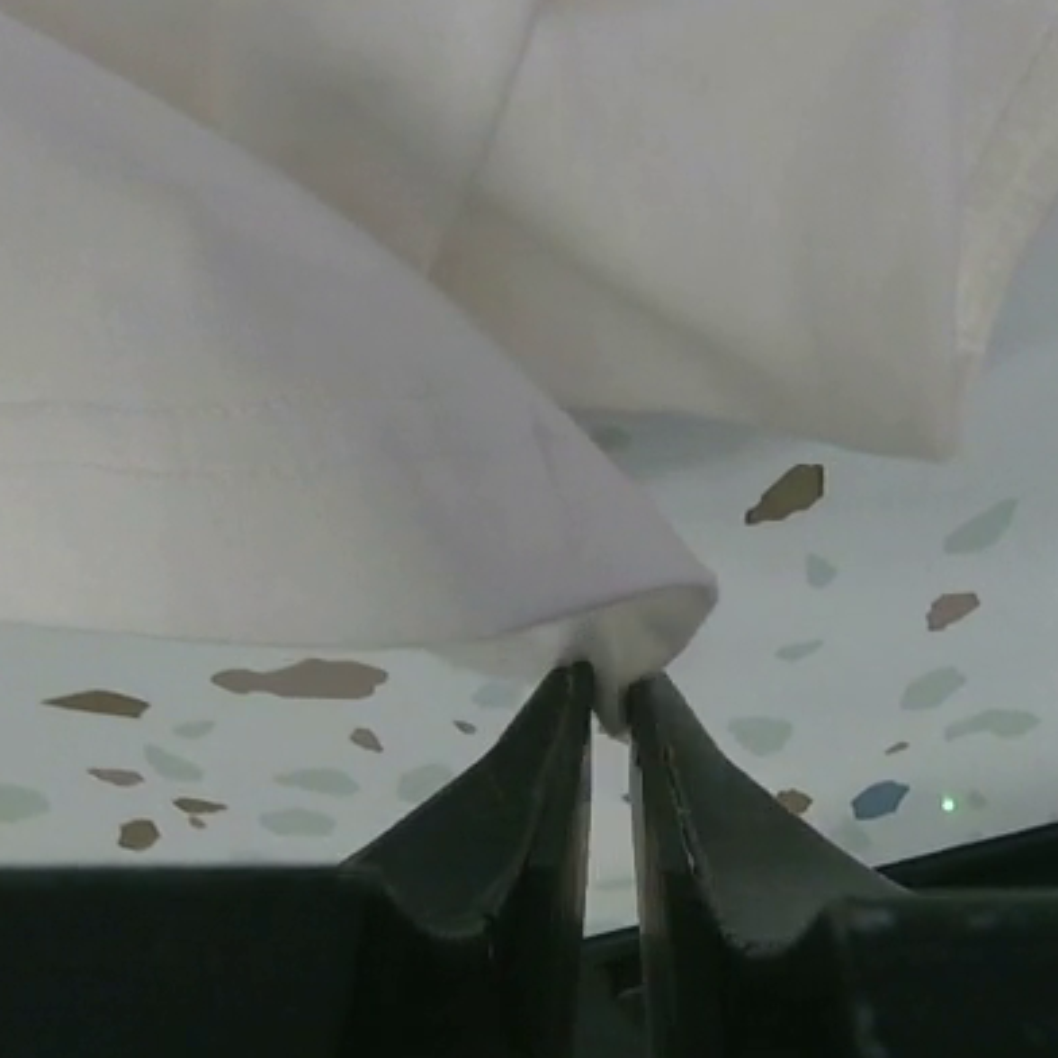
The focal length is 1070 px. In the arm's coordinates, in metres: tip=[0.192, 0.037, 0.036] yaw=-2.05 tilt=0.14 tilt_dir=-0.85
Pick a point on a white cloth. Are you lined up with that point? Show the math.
White cloth: at (76, 373)
Spot straight below the gripper: (608, 695)
Error right in the picture ≈ -0.057 m
Error up in the picture ≈ 0.051 m
Picture right, in the arm's axes = (cos(yaw), sin(yaw)) = (cos(-2.05), sin(-2.05)) = (-0.461, -0.887)
Picture up, in the arm's axes = (-sin(yaw), cos(yaw)) = (0.887, -0.461)
Move = error right * picture right + error up * picture up = -0.057 * (-0.461, -0.887) + 0.051 * (0.887, -0.461) = (0.072, 0.027) m
Target = tip + move = (0.192, 0.037) + (0.072, 0.027) = (0.264, 0.064) m
Distance to move = sqrt(0.072^2 + 0.027^2) = 0.077 m
Lined up (within 0.02 m)? 0.077 >= 0.02, so no
